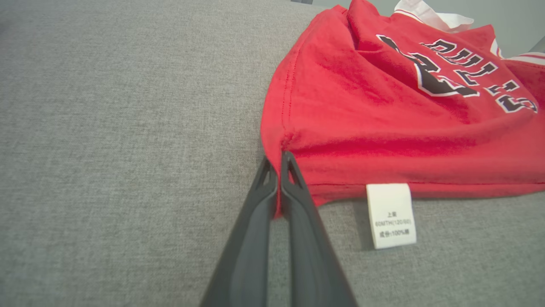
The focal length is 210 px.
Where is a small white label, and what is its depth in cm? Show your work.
Location: (388, 196)
Opposite edges: (387, 184), (395, 246)
Size in the image = √((395 - 387)² + (246 - 184)²) = 63 px
Actual size ≈ 3.4 cm
Depth = focal length · actual size / size in the image = 210 · 3.4 / 63 = 11.3 cm
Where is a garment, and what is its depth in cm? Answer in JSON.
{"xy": [402, 105], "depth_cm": 17.2}
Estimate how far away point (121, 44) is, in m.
0.164
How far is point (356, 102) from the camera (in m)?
0.166
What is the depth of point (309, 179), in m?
0.122
